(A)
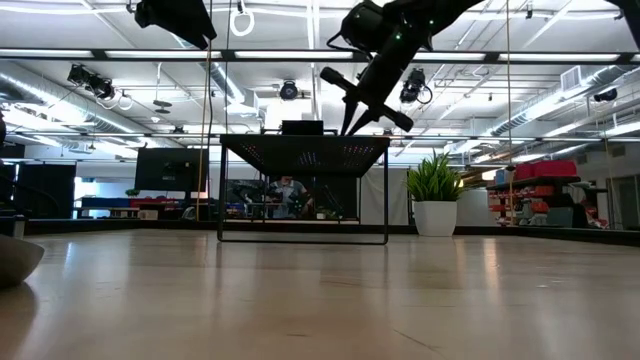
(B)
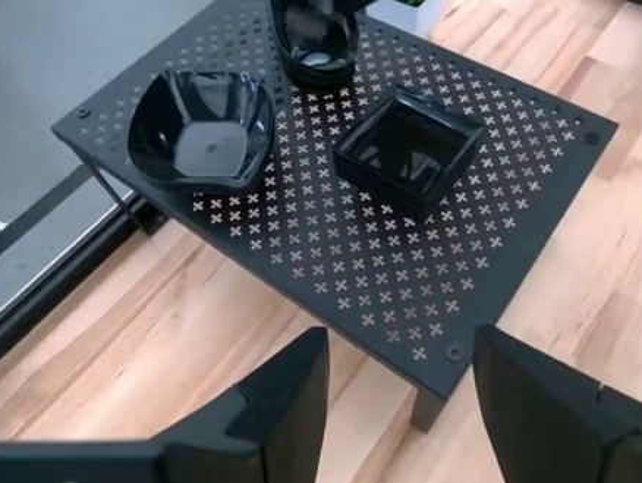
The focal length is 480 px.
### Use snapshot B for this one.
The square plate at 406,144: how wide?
0.064m.

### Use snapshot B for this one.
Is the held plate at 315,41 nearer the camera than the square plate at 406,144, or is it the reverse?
The square plate.

